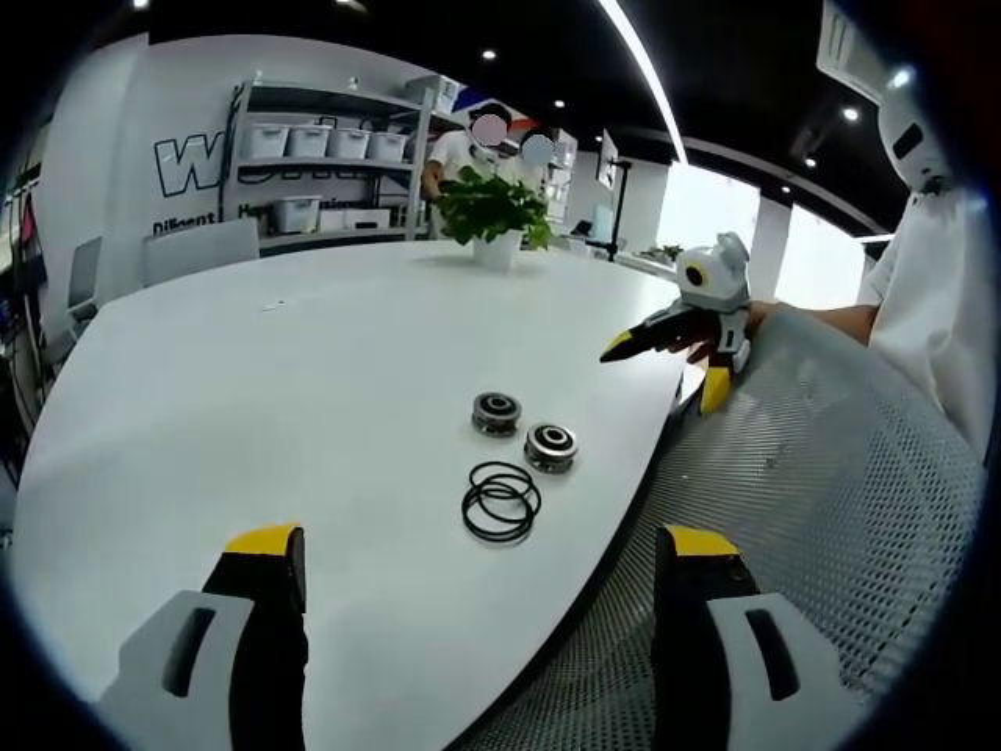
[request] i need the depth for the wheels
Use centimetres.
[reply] 27.3
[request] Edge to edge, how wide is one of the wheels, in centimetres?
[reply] 3.9
